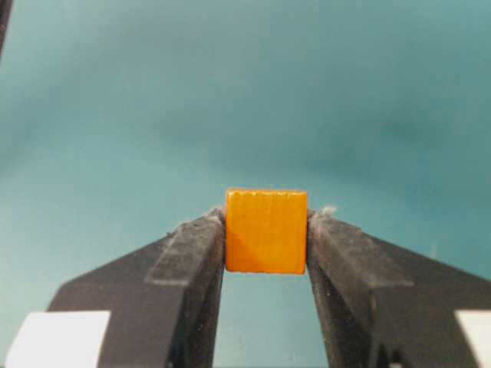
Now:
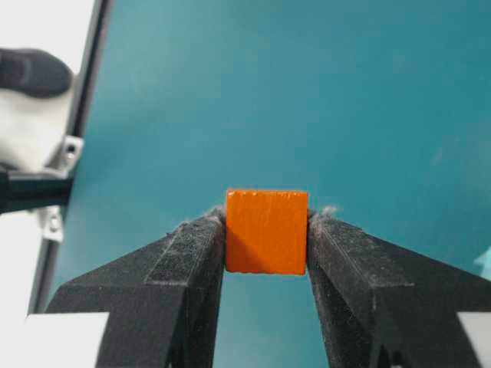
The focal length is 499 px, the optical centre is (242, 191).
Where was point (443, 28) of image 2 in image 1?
out of view
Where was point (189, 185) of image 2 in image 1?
[154, 189]
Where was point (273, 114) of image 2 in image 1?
[289, 74]
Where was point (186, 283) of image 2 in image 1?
on the gripper
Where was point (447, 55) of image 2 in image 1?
out of view
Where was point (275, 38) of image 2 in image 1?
out of view
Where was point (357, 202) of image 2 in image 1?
[424, 216]
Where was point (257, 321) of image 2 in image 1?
out of view
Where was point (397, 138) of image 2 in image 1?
[490, 113]
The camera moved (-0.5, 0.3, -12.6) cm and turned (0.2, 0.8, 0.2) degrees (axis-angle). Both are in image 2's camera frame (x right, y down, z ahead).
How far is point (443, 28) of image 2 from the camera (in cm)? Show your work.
Match in image 1: out of view, so can't triangulate
Depth ≈ 32.2 cm
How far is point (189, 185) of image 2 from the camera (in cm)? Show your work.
Match in image 1: (154, 189)
Lens distortion: small
With the camera's turn undone = (154, 189) rotated by (-0.2, -0.8, -0.2) degrees = (147, 191)
Shift in x = 147 − 189 = -42 px
Pixels from centre = 147 − 242 = -95 px
Depth = (focal length × move right − pixels from centre × move ahead) / shift = (499 × (-0.5) − (-95) × (-12.6)) / (-42) = (-249.5 − 1197) / (-42) = -1446.5 / (-42) = 34.4 cm
